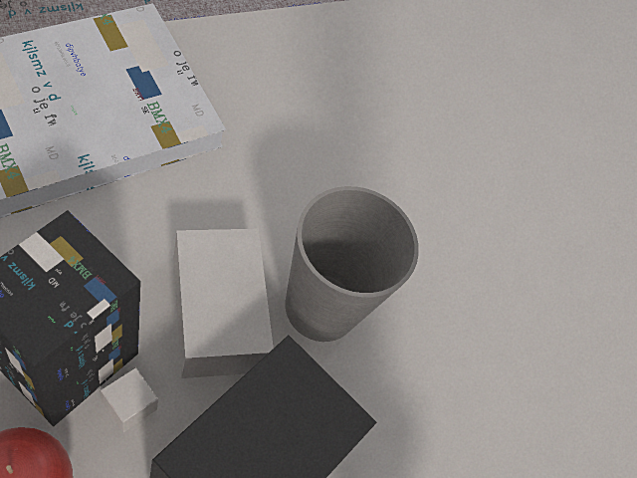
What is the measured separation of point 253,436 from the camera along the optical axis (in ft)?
1.465

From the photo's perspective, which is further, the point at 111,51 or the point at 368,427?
the point at 111,51

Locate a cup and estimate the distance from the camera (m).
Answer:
[348, 257], 0.583 m

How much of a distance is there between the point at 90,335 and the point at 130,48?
1.016 feet

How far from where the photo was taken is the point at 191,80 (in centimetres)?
64.8

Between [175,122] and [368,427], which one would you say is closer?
[368,427]

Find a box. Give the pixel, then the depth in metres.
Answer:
(65, 316), 0.419 metres

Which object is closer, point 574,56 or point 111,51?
point 111,51

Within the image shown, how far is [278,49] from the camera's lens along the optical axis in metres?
0.722

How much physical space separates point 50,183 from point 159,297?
0.121m

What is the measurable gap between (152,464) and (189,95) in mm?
327

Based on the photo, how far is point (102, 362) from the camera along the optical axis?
0.493 metres

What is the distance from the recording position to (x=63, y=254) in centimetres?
43.6

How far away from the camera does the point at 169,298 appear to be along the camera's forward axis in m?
0.574

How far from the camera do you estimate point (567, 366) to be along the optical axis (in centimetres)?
62.2

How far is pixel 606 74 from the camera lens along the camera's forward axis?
0.810m

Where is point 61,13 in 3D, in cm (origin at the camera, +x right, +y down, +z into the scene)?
(-57.7, -50.6, 166.8)

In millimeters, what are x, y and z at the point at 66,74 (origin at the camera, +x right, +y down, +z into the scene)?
(-211, -138, 622)

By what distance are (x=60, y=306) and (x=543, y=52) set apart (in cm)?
59.7
